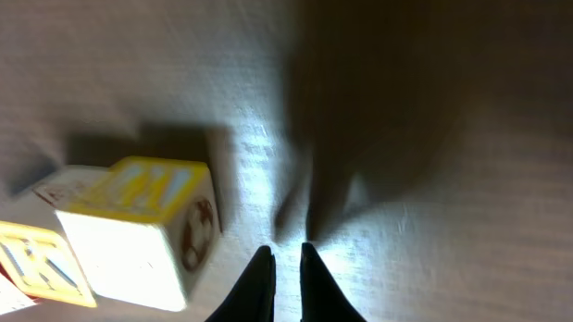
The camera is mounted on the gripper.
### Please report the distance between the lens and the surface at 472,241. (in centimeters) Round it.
around 9 cm

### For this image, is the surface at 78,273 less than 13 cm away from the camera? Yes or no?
yes

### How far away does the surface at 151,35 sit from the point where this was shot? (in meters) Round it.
around 0.08 m

